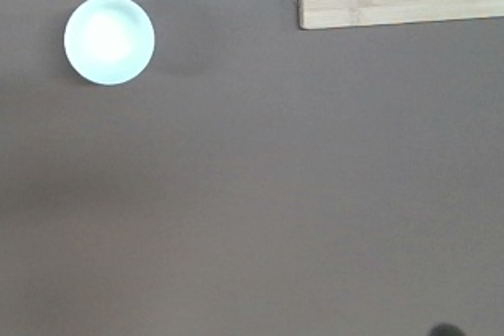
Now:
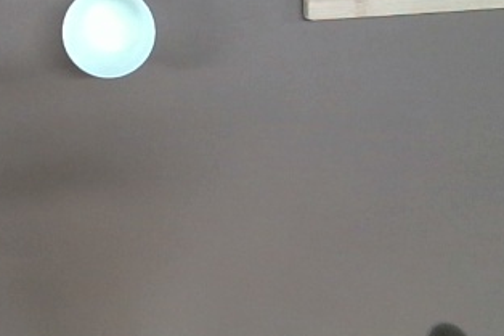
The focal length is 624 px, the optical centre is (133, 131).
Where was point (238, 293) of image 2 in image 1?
[237, 298]
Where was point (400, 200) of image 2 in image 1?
[396, 205]
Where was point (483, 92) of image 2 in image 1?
[476, 99]
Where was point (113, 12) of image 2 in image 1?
[113, 20]
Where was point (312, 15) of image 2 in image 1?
[307, 24]
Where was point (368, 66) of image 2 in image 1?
[363, 74]
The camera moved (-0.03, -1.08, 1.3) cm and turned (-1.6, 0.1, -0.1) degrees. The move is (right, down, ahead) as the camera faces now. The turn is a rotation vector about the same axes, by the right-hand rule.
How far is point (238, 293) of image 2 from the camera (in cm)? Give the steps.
In image 1: (237, 298)
Lens distortion: small
Without the rotation = (237, 298) rotated by (1.6, -0.1, 0.1) degrees = (235, 280)
Disparity in y = 280 − 293 = -13 px
Pixels from centre = 280 − 131 = 149 px
Depth = (focal length × move down − pixels from centre × move ahead) ÷ disparity = (624 × (-1.08) − 149 × 1.3) ÷ (-13) = (-673.92 − 193.7) ÷ (-13) = -867.62 ÷ (-13) = 66.7 cm
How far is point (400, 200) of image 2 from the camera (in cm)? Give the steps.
In image 1: (396, 205)
Lens distortion: small
Without the rotation = (396, 205) rotated by (1.6, -0.1, 0.1) degrees = (394, 188)
Disparity in y = 188 − 200 = -12 px
Pixels from centre = 188 − 131 = 57 px
Depth = (focal length × move down − pixels from centre × move ahead) ÷ disparity = (624 × (-1.08) − 57 × 1.3) ÷ (-12) = (-673.92 − 74.1) ÷ (-12) = -748.02 ÷ (-12) = 62.3 cm
